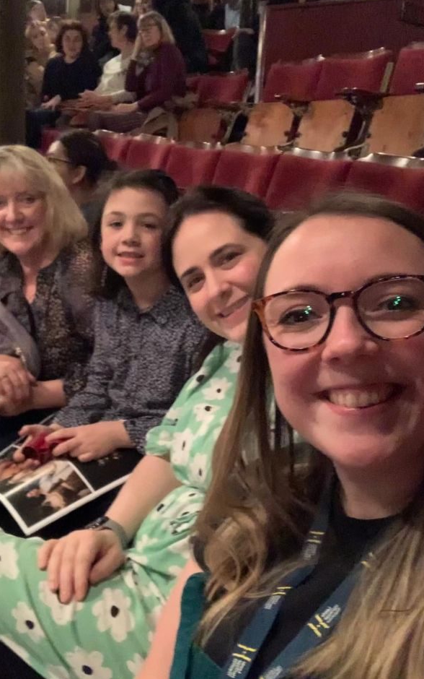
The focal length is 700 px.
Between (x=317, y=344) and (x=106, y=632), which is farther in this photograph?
(x=106, y=632)

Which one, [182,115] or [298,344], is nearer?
[298,344]

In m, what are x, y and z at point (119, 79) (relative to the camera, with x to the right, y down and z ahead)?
(-0.61, -1.70, 4.63)

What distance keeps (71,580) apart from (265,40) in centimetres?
427

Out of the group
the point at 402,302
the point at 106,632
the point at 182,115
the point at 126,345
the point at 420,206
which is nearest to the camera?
the point at 402,302

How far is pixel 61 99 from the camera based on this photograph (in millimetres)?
4752

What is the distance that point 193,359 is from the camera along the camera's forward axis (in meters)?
1.21

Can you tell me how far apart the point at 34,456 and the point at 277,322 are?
0.79 metres

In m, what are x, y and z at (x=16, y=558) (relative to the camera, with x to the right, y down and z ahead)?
(-0.28, 0.31, 0.99)

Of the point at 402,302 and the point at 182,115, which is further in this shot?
the point at 182,115

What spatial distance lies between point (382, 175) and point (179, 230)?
118 cm

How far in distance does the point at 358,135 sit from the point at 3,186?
6.75 feet

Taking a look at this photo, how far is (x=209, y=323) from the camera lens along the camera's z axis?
1.01m

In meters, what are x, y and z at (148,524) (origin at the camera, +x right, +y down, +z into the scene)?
(-0.09, 0.27, 1.01)

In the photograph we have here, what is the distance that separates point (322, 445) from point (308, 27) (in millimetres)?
4223

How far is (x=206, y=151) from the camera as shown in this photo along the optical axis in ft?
10.00

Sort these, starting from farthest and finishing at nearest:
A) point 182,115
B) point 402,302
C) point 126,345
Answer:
1. point 182,115
2. point 126,345
3. point 402,302

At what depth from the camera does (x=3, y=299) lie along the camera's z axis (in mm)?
1601

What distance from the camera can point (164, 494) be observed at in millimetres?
1091

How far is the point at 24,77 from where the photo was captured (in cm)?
345

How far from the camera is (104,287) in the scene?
1385 mm

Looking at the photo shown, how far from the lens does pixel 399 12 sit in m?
3.73

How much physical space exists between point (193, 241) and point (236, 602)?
0.52 meters
